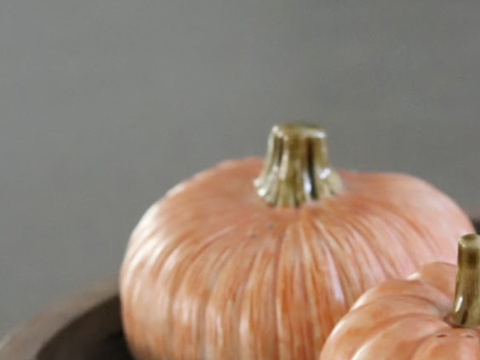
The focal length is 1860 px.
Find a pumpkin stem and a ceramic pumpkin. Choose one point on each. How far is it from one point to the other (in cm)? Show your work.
Pumpkin stem: at (474, 285), depth ≈ 68.9 cm
Ceramic pumpkin: at (268, 276), depth ≈ 77.9 cm
Difference across the image ≈ 8.0 cm
Depth difference = 77.9 - 68.9 = 9.0 cm
Total distance = sqrt(difference across the image^2 + depth difference^2) = sqrt(8.0^2 + 9.0^2) = 12.0 cm
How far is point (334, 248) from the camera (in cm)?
78.4
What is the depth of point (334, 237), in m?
0.787
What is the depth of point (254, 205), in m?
0.810
